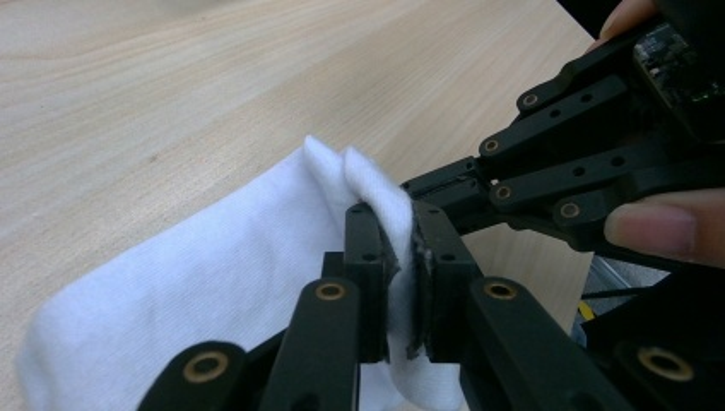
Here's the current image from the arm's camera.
[request] the point at (276, 72) further from lens than the white sock located at (212, 290)
[reply] yes
[request] Find the depth of the point at (5, 249). Give it in cm. A rough figure will do.
[reply] 11 centimetres
[request] Hey, which is nearer the camera, the point at (414, 348) or the point at (631, 17)?
[reply] the point at (414, 348)
[request] Estimate the real-world distance between the white sock located at (212, 290) and the point at (476, 64). Give it in cm. A rough figure will do.
[reply] 23 centimetres
[request] Along the optical axis, what's the offset from the point at (342, 112) to the point at (476, 64) in cm? A rough figure will do.
[reply] 7 centimetres
